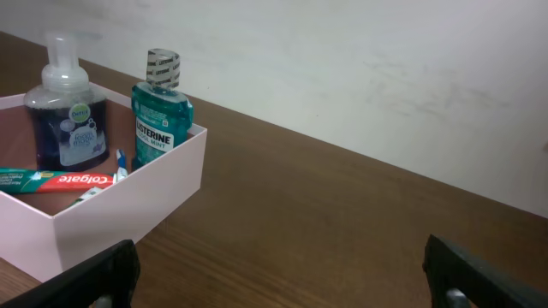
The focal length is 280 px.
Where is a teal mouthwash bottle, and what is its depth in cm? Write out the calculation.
Location: (163, 108)
Opposite edges: (133, 109), (193, 109)
Apparent size = 193 - 133 = 60 px
Actual size ~ 6.8 cm
Depth = focal length * actual size / apparent size = 280 * 6.8 / 60 = 31.7 cm
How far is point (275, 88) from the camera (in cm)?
62.1
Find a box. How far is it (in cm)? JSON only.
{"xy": [54, 234], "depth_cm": 18.9}
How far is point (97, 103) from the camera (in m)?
0.340
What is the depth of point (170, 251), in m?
0.288
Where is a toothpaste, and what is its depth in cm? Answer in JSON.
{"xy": [21, 180], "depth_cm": 29.8}
